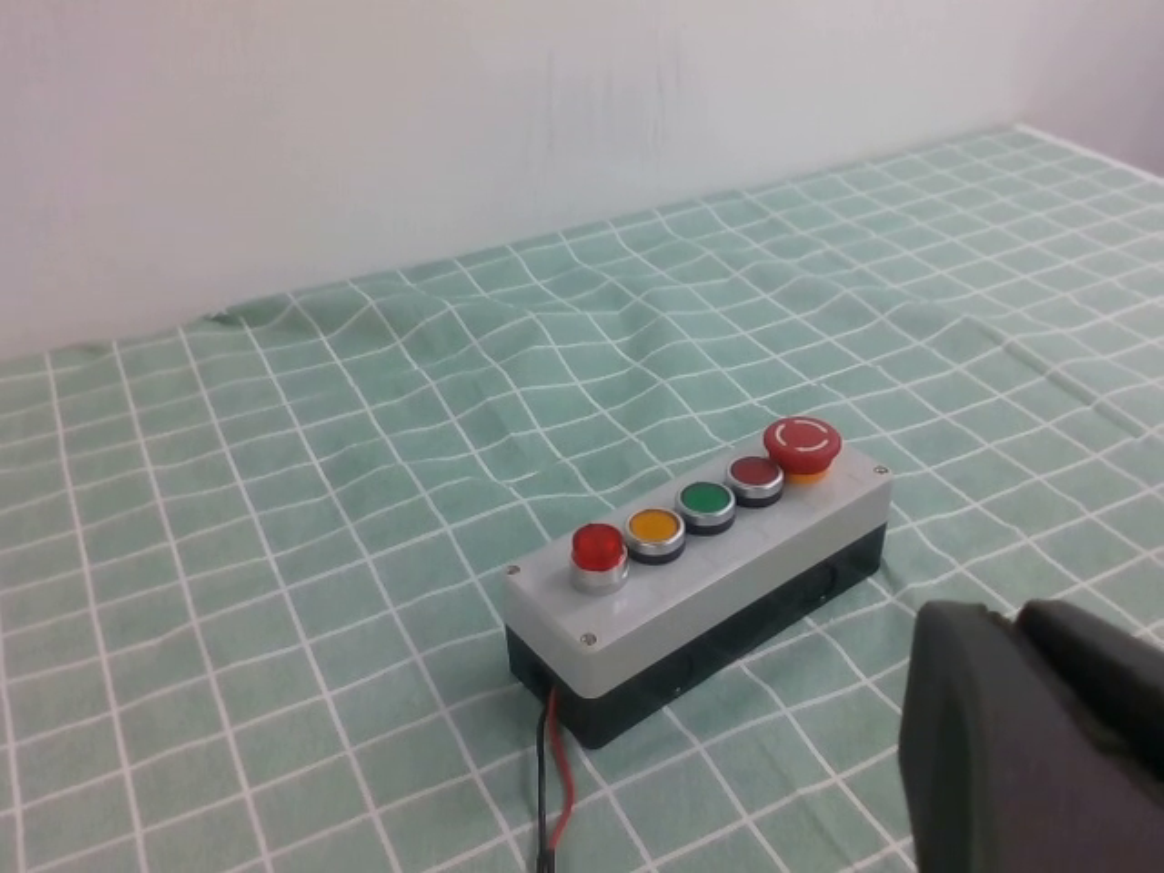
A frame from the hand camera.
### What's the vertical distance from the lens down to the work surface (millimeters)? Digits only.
418

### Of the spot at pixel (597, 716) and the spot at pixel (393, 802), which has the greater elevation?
spot at pixel (597, 716)

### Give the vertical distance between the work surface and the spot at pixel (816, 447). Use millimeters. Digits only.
82

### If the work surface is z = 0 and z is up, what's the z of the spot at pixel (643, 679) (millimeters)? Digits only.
29

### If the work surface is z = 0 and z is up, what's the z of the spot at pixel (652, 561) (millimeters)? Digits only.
68

